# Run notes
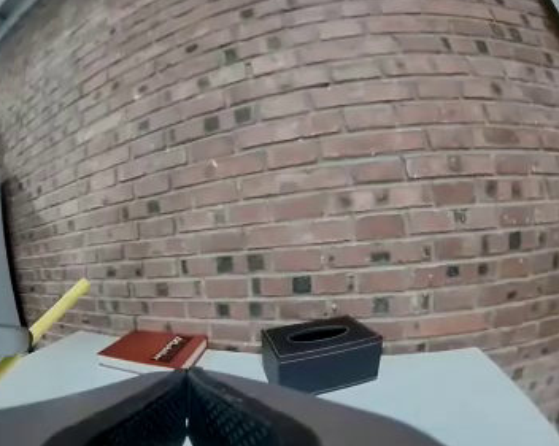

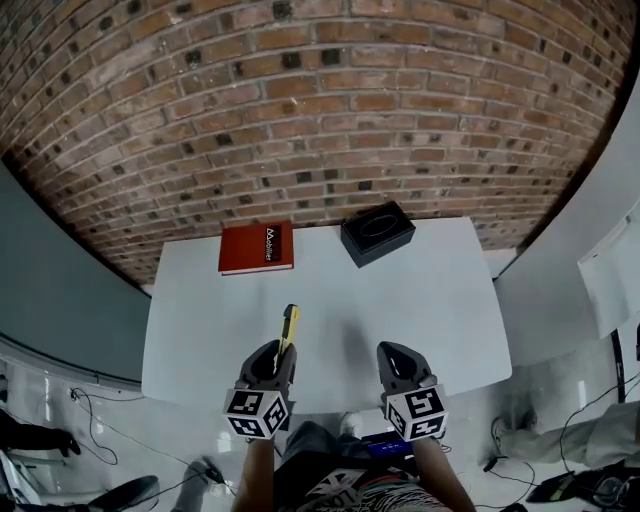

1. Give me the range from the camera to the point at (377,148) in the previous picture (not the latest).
Approximately 20.8 inches
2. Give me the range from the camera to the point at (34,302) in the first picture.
Approximately 24.3 inches
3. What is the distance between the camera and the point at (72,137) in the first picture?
Approximately 22.9 inches
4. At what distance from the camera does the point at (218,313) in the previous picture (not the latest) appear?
Approximately 22.0 inches
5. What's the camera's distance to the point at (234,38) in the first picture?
Approximately 21.3 inches
